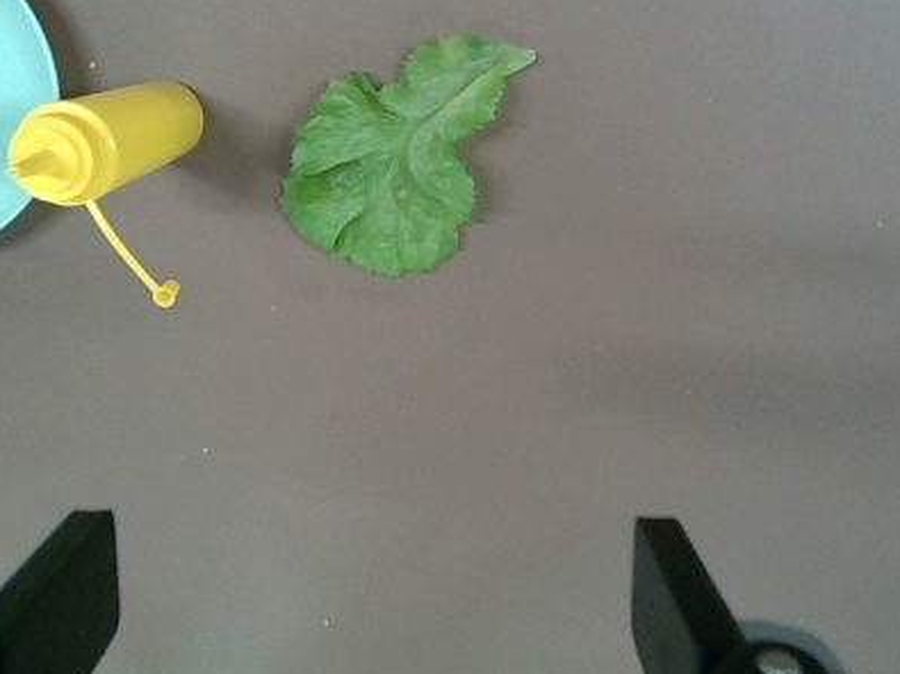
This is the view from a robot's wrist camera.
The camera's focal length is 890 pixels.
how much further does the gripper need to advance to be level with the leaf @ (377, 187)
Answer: 36.4 centimeters
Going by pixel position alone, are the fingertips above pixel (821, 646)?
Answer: Yes
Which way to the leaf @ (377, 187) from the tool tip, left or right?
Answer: Left
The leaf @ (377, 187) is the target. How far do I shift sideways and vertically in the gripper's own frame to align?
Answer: Left 2.3 centimeters; up 3.4 centimeters
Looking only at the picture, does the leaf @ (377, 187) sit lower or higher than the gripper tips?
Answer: Higher
